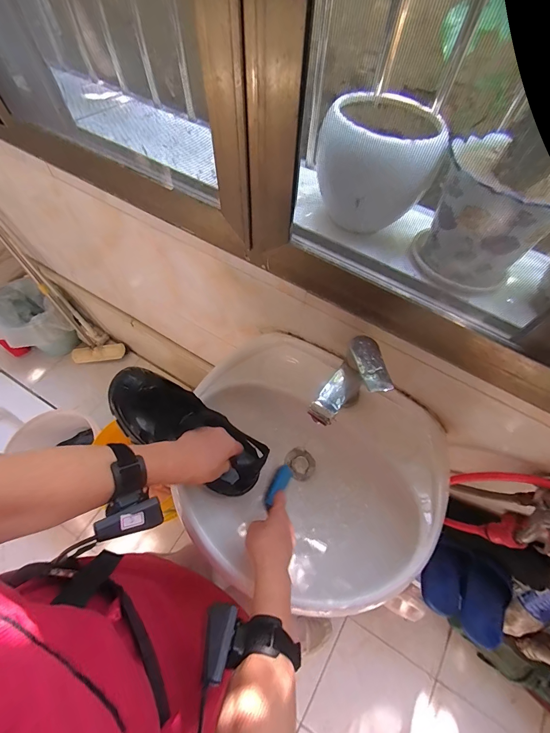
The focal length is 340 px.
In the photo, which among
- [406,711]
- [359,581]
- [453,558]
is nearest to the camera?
[359,581]

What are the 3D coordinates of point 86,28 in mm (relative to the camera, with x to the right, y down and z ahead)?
(-394, -706, 703)

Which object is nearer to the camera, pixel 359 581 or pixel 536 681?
pixel 359 581

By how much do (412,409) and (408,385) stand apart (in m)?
0.05

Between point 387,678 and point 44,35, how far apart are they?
7.353 ft

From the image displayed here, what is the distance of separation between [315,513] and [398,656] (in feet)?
2.55

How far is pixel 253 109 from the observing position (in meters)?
0.35

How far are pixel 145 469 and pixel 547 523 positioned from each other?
0.59 metres

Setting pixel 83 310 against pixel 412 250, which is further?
pixel 83 310

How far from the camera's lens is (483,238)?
42.1 centimetres

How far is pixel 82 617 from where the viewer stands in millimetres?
288

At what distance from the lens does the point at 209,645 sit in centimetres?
36.9

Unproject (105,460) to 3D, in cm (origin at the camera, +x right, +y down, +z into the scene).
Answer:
(-18.5, 10.3, 36.8)

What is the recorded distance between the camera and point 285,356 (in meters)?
0.63

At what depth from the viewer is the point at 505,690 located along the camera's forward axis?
96.6 centimetres

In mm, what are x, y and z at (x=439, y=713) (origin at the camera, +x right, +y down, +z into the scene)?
(472, 994, 964)

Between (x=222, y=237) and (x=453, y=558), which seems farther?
(x=453, y=558)

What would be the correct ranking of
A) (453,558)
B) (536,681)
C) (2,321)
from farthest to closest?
(2,321), (536,681), (453,558)

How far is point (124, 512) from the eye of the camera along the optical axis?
0.37 m

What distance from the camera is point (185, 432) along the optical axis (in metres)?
0.49

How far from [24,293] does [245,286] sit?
43.83 inches

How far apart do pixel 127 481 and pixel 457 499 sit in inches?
28.84

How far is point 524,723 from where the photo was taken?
3.097ft
